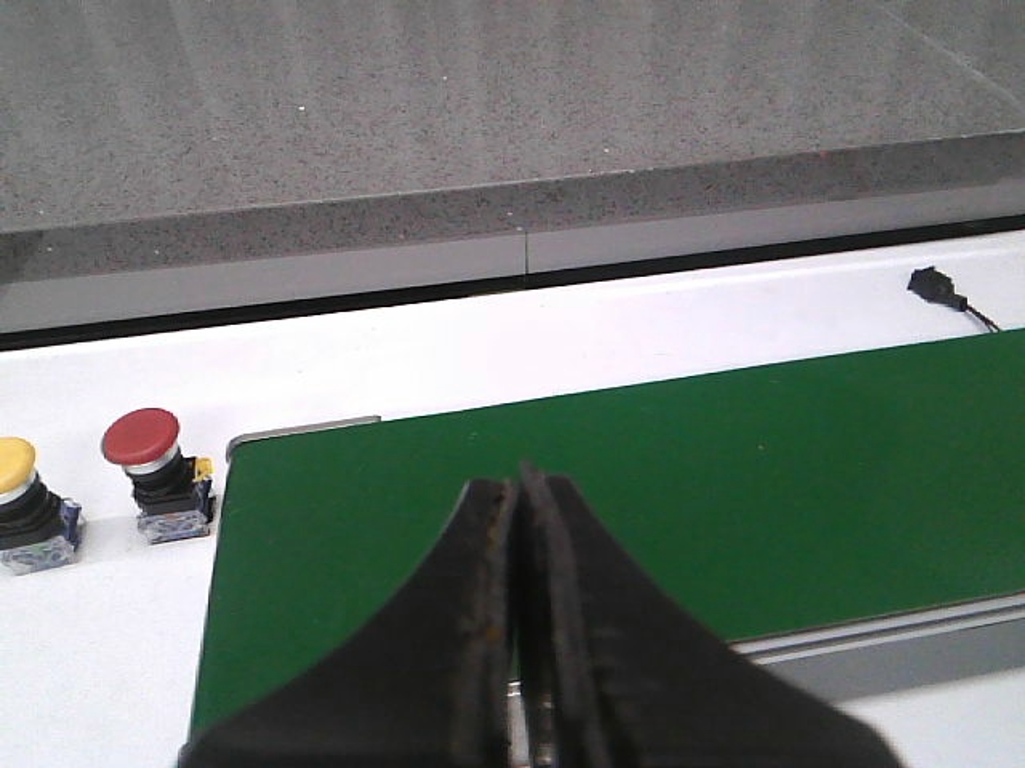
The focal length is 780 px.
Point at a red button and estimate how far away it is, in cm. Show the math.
Position in the image: (140, 436)
Edges: (104, 436), (176, 436)
Apparent size = 176 - 104 = 72 px
Actual size ~ 3.7 cm
Depth = focal length * actual size / apparent size = 780 * 3.7 / 72 = 40.1 cm
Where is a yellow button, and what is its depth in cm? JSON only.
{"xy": [16, 452], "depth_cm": 40.3}
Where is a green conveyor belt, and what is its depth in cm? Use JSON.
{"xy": [820, 492], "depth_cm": 36.6}
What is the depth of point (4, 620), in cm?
41.2
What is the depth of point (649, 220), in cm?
58.2
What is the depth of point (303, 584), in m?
0.345
